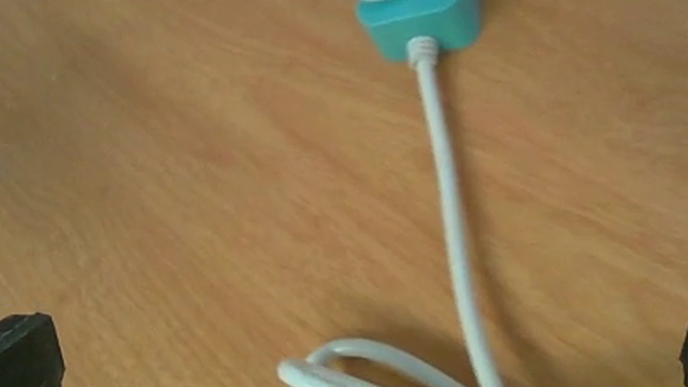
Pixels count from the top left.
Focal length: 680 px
1. The turquoise socket strip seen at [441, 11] left or right of gripper?
right
2. Advancing 100mm: do the gripper fingertips pass the turquoise socket strip? (Y/N)
N.
